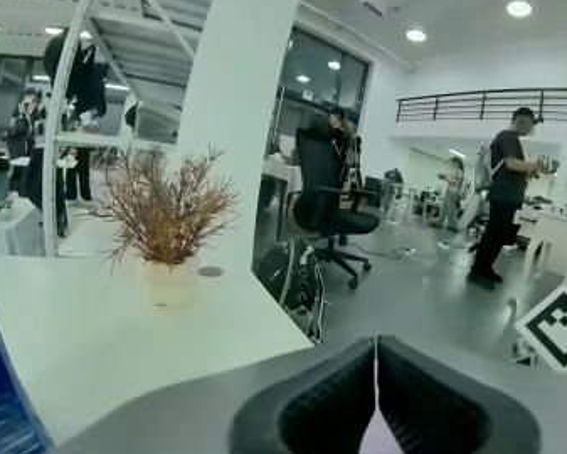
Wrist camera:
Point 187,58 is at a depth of 1.1 m.
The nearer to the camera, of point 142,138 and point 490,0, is point 142,138.
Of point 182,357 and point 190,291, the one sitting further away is point 190,291.
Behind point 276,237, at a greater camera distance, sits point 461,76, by 2.3 m.
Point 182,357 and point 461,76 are 7.6 m apart.
